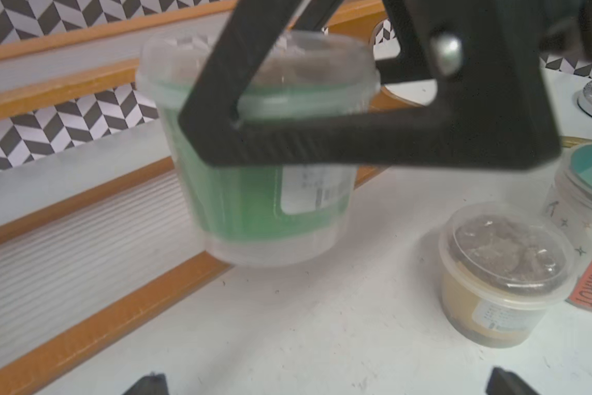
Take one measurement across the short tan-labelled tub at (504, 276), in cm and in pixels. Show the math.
Physical size ~ 8.8 cm
Edge pixels: (447, 319), (545, 219)
Size in the image = sqrt((545 - 447)**2 + (319 - 219)**2) = 140 px
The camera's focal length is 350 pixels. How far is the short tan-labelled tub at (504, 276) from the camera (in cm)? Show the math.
Distance from the camera = focal length * physical size / size in the image = 350 * 8.8 / 140 = 22.0 cm
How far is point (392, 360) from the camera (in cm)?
22.5
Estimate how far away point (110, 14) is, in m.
0.487
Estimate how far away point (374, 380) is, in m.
0.216
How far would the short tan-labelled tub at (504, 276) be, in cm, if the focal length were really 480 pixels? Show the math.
Distance from the camera = focal length * physical size / size in the image = 480 * 8.8 / 140 = 30.2 cm
